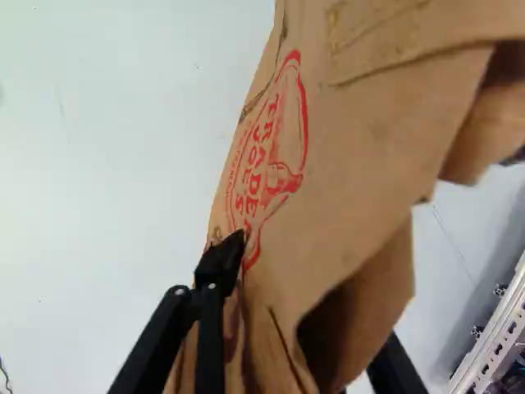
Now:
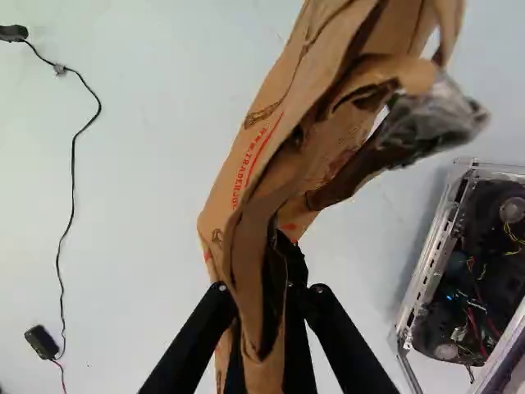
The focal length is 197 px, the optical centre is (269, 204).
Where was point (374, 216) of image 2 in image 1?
[426, 255]
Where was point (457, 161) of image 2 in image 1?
out of view
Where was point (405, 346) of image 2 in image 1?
out of view
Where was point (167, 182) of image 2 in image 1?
[105, 205]
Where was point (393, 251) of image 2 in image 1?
[447, 302]
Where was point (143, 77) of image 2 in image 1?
[55, 39]
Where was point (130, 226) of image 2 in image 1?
[60, 266]
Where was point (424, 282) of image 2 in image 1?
[497, 352]
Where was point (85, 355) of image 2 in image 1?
out of view
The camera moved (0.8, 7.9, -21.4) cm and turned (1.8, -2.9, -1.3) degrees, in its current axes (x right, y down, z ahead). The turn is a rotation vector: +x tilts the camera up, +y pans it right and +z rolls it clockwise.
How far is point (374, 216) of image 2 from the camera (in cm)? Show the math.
Same point in image 1: (426, 255)
Lens distortion: small
Without the rotation = (426, 255) rotated by (-1.8, 2.9, 1.3) degrees = (443, 268)
Disparity in x = 443 − 374 = 69 px
Pixels from centre = 443 − 269 = 174 px
Depth = (focal length × move right − pixels from centre × move ahead) ÷ disparity = (197 × 0.8 − 174 × (-21.4)) ÷ 69 = (157.6 − (-3723.6)) ÷ 69 = 3881.2 ÷ 69 = 56.2 cm
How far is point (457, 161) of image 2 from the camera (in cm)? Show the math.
Same point in image 1: out of view, so can't triangulate
Depth ≈ 43.5 cm
